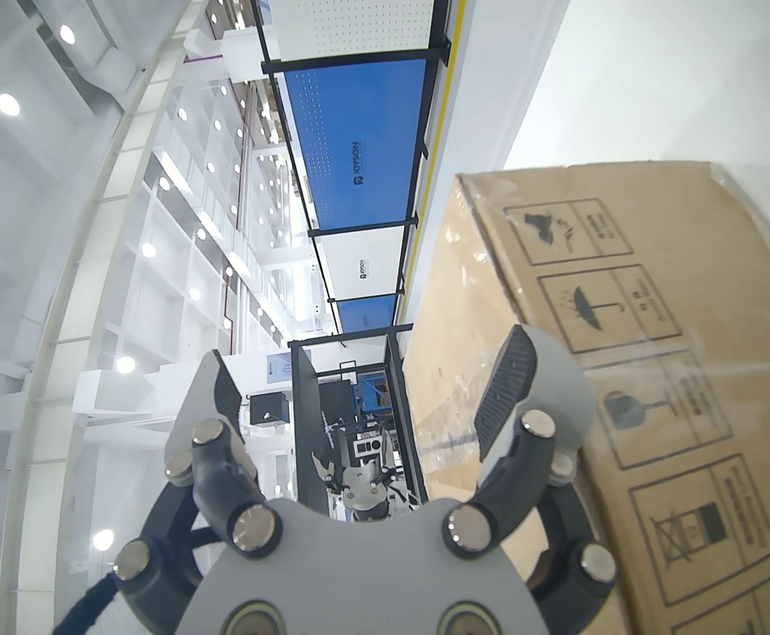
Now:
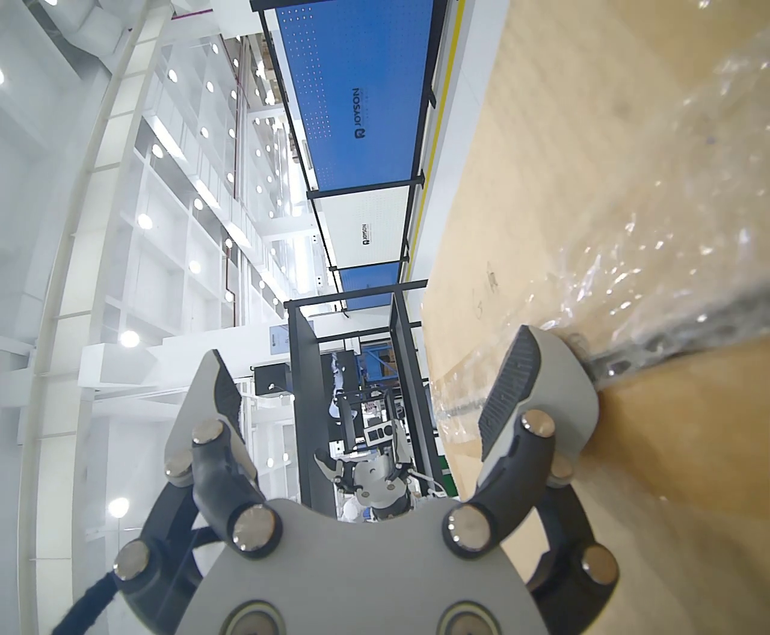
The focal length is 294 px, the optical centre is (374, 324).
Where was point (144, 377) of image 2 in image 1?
[138, 404]
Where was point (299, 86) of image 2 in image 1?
[301, 129]
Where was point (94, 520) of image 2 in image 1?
[78, 552]
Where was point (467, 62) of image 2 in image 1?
[456, 119]
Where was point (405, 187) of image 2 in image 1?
[400, 227]
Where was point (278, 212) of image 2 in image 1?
[279, 242]
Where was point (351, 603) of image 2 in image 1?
moved
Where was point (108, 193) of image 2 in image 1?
[115, 223]
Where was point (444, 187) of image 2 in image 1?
[436, 226]
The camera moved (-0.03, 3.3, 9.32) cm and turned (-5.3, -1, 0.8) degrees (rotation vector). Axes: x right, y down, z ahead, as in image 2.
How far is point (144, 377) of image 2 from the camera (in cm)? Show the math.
Same point in image 1: (138, 404)
Lens distortion: small
Without the rotation = (138, 404) rotated by (5.3, 1, -0.8) degrees = (152, 378)
Shift in x = 152 − 144 = 8 px, too small to triangulate
Depth by eye ≈ 302.0 cm
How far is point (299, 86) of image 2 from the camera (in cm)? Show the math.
Same point in image 1: (301, 129)
Lens distortion: too large to triangulate
Depth by eye ≈ 192.2 cm
